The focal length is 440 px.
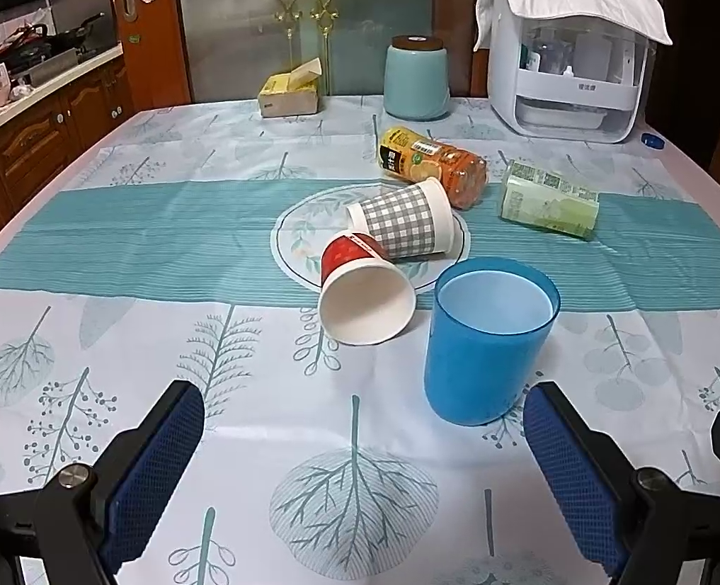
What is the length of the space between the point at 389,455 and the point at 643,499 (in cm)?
21.6

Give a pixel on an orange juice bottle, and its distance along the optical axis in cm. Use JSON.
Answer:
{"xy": [432, 163], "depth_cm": 46.5}

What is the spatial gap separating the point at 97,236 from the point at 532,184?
502 mm

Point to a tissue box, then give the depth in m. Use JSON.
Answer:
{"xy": [291, 95], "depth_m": 0.695}

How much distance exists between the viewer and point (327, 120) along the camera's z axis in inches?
27.41

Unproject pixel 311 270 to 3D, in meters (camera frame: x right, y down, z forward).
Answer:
(-0.046, -0.021, 0.406)

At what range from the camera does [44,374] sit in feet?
1.001

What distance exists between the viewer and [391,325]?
0.336 m

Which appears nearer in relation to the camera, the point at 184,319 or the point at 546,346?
the point at 546,346

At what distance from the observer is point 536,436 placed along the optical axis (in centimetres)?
10.7

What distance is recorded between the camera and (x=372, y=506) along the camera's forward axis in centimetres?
24.1

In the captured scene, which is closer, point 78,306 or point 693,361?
point 693,361

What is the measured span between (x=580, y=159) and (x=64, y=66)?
1.926 meters

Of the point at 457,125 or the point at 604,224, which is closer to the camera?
the point at 604,224

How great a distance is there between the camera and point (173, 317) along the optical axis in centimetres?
36.0

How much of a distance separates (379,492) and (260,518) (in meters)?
0.075

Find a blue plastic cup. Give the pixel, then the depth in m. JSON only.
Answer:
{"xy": [486, 342], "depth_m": 0.216}

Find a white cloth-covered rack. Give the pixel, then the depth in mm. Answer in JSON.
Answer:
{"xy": [570, 64], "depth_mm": 577}

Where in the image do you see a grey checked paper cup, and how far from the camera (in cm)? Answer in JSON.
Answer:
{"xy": [408, 220], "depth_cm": 37.3}

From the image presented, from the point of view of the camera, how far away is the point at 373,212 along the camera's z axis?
0.375 m

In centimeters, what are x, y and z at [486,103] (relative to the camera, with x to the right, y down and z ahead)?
(25.2, -37.0, 77.8)

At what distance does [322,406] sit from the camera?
297 mm

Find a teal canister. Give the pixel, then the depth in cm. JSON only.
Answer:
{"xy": [416, 81], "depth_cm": 64.6}
